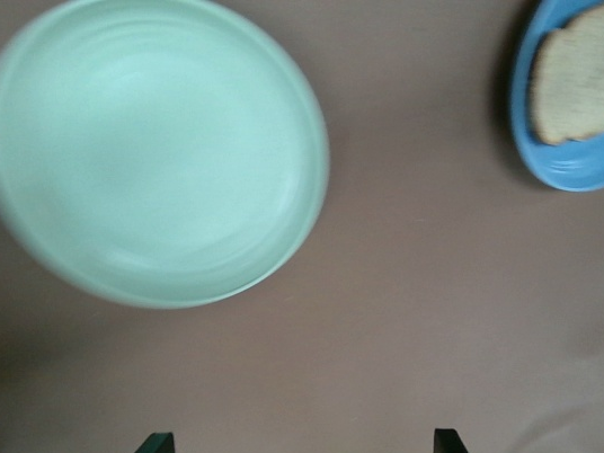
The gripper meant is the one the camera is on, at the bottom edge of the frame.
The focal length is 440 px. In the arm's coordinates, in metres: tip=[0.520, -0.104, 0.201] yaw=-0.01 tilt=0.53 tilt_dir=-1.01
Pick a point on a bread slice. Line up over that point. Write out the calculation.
Bread slice: pixel (600, 67)
Spot straight below the gripper: (239, 230)
Offset right in the picture ≈ 0.309 m
Offset up in the picture ≈ 0.101 m
Picture right, in the arm's axes = (cos(yaw), sin(yaw)) = (cos(-0.01), sin(-0.01)) = (1.000, -0.010)
Picture up, in the arm's axes = (-sin(yaw), cos(yaw)) = (0.010, 1.000)
Move = offset right × picture right + offset up × picture up = 0.309 × (1.000, -0.010) + 0.101 × (0.010, 1.000) = (0.310, 0.098) m
New position = tip + move = (0.520, -0.104) + (0.310, 0.098) = (0.830, -0.006) m
Distance to move = √(0.310² + 0.098²) = 0.325 m
Already lined up (within 0.02 m)? 0.325 ≥ 0.02, so no
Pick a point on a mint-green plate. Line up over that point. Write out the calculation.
Mint-green plate: pixel (152, 145)
Spot straight below the gripper: (239, 230)
Offset right in the picture ≈ -0.049 m
Offset up in the picture ≈ 0.069 m
Picture right, in the arm's axes = (cos(yaw), sin(yaw)) = (cos(-0.01), sin(-0.01)) = (1.000, -0.010)
Picture up, in the arm's axes = (-sin(yaw), cos(yaw)) = (0.010, 1.000)
Move = offset right × picture right + offset up × picture up = -0.049 × (1.000, -0.010) + 0.069 × (0.010, 1.000) = (-0.048, 0.069) m
New position = tip + move = (0.520, -0.104) + (-0.048, 0.069) = (0.472, -0.035) m
Distance to move = √((-0.048)² + 0.069²) = 0.084 m
Already lined up (within 0.02 m)? 0.084 ≥ 0.02, so no
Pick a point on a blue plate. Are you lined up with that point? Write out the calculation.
Blue plate: pixel (575, 166)
Spot straight below the gripper: (239, 230)
Offset right in the picture ≈ 0.315 m
Offset up in the picture ≈ 0.016 m
Picture right, in the arm's axes = (cos(yaw), sin(yaw)) = (cos(-0.01), sin(-0.01)) = (1.000, -0.010)
Picture up, in the arm's axes = (-sin(yaw), cos(yaw)) = (0.010, 1.000)
Move = offset right × picture right + offset up × picture up = 0.315 × (1.000, -0.010) + 0.016 × (0.010, 1.000) = (0.315, 0.013) m
New position = tip + move = (0.520, -0.104) + (0.315, 0.013) = (0.835, -0.091) m
Distance to move = √(0.315² + 0.013²) = 0.315 m
Lined up (within 0.02 m)? 0.315 ≥ 0.02, so no
